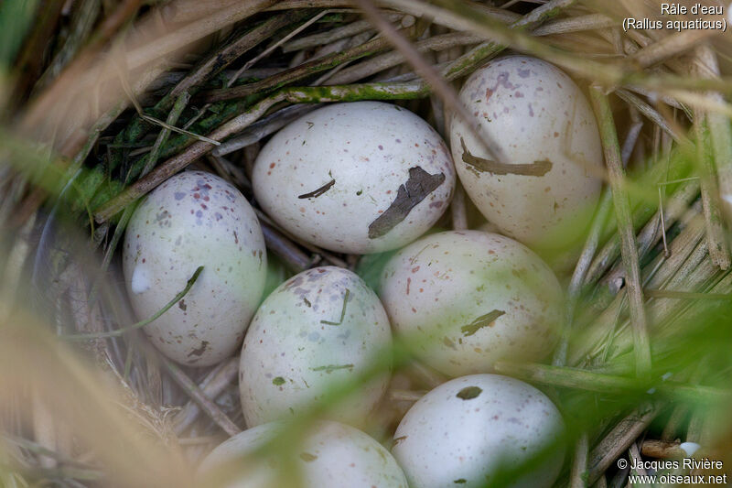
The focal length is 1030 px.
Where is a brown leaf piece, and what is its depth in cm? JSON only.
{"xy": [505, 167], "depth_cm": 17.3}
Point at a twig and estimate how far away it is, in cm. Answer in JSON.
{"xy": [251, 118], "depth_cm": 18.1}
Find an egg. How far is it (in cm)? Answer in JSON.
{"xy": [355, 177], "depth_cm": 17.7}
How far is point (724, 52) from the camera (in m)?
0.16
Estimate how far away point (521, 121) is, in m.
0.17
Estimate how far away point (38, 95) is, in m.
0.16
